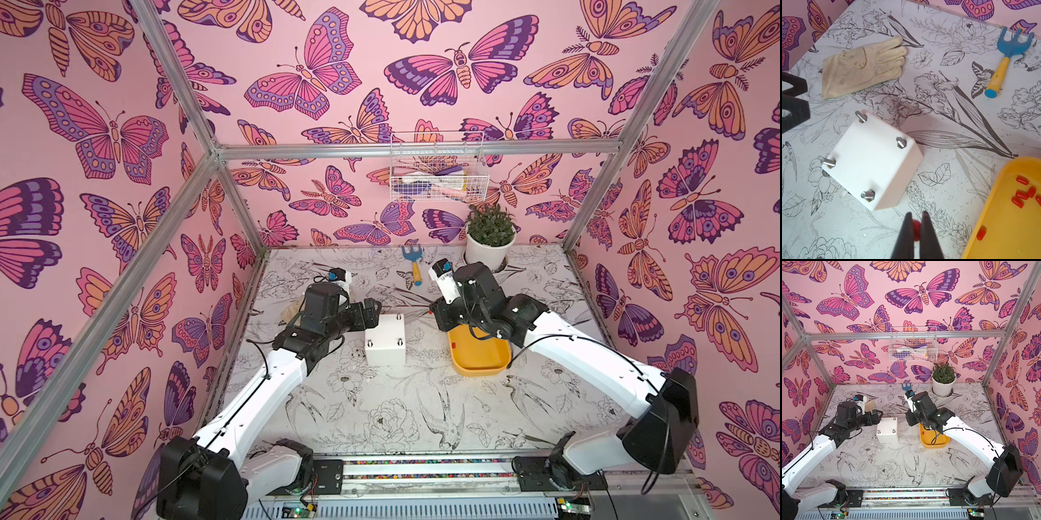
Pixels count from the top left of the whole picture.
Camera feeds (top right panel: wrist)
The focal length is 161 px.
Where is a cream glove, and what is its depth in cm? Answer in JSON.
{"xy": [864, 64], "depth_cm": 44.2}
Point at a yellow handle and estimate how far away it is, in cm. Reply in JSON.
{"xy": [1003, 62], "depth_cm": 36.2}
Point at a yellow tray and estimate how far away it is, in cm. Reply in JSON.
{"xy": [1037, 249], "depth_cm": 25.4}
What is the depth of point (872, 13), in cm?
52.4
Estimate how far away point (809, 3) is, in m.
0.523
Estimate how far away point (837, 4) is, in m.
0.592
